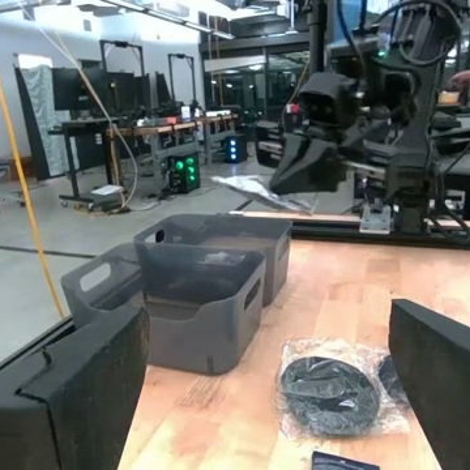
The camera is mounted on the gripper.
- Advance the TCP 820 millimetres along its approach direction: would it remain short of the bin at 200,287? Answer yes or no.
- no
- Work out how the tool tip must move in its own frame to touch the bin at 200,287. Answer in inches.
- Go 1.9 inches to the left, 7.1 inches down and 14.9 inches forward.
